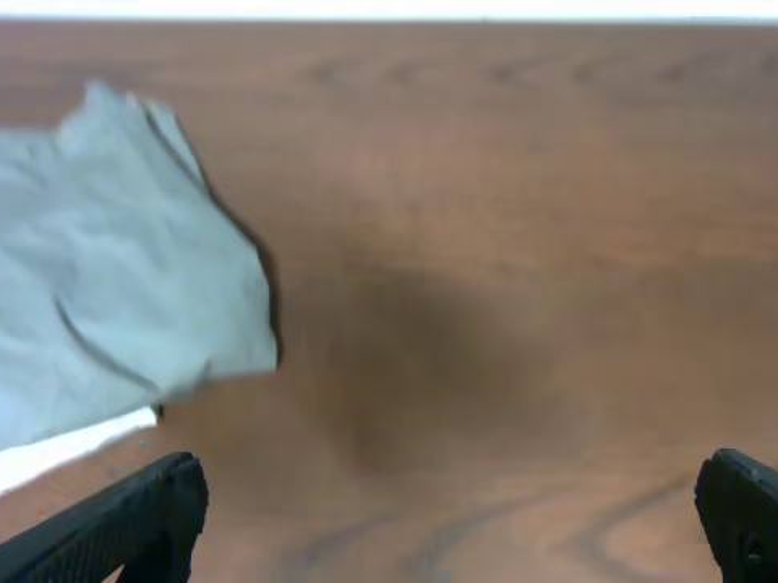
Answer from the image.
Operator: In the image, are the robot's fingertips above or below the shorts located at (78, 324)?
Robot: In the image, the robot's fingertips are below the shorts located at (78, 324).
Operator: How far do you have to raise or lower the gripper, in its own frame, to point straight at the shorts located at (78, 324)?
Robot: Shift 8.9 cm down.
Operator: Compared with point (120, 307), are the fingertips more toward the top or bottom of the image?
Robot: The fingertips are nearer the bottom of the image than point (120, 307).
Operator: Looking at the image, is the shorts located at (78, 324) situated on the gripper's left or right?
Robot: It's left for the shorts located at (78, 324).
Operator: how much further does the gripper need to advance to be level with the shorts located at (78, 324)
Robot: The shorts located at (78, 324) is 21.2 cm ahead.
